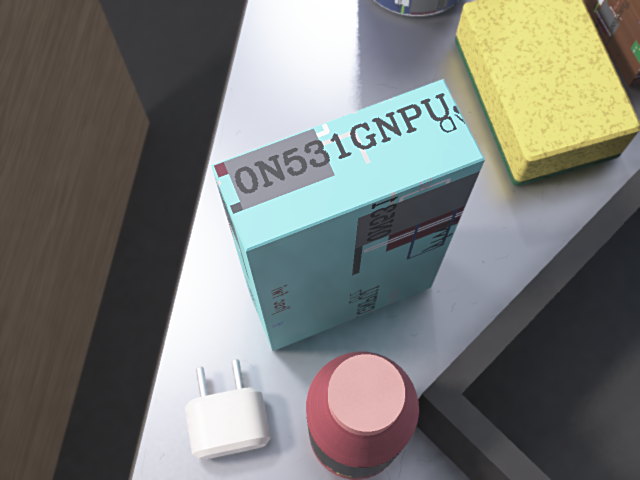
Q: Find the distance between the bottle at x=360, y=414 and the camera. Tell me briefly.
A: 33.6 centimetres or so.
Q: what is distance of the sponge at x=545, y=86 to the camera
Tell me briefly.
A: It's about 48.2 centimetres away.
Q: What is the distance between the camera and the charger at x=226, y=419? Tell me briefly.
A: About 43.8 centimetres.
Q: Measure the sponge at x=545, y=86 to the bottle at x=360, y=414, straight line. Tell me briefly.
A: My estimate is 23.8 centimetres.
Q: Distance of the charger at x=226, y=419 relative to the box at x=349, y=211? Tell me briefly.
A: I'd say 16.9 centimetres.
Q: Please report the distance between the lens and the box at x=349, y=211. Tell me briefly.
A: About 31.6 centimetres from the camera.
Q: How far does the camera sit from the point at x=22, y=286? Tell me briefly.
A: Around 104.0 centimetres.
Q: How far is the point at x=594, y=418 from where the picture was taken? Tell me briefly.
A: Its depth is about 45.7 centimetres.
